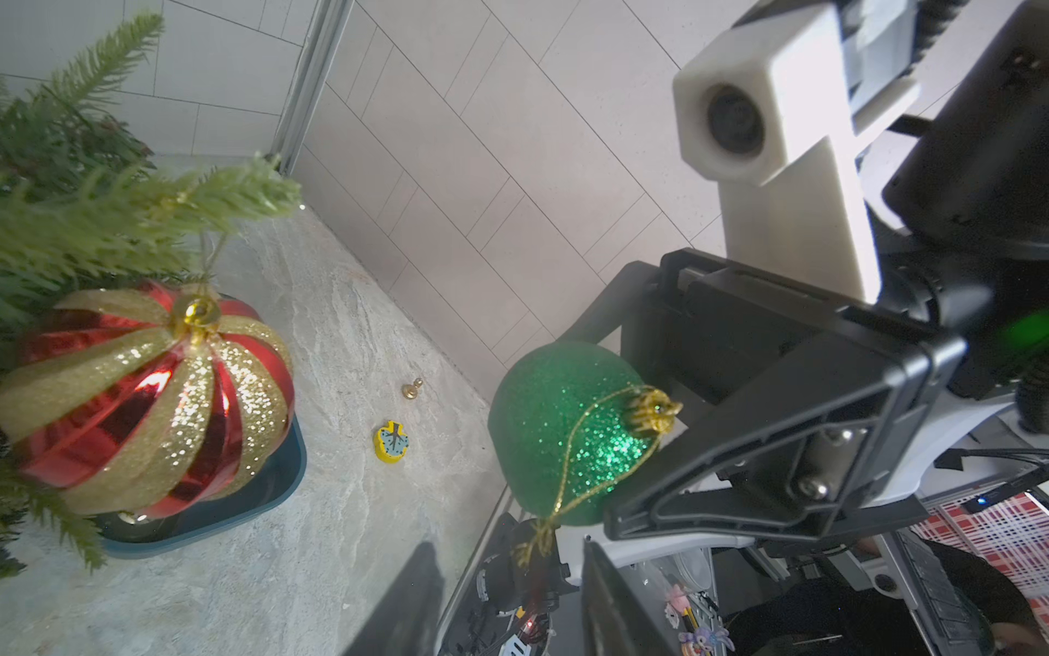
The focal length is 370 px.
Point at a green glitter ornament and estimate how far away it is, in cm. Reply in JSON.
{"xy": [573, 399], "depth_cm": 11.2}
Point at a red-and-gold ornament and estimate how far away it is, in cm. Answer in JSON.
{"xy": [147, 397], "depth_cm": 9.9}
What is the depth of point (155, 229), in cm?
8.5
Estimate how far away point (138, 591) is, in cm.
30.2
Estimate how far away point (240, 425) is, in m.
0.12
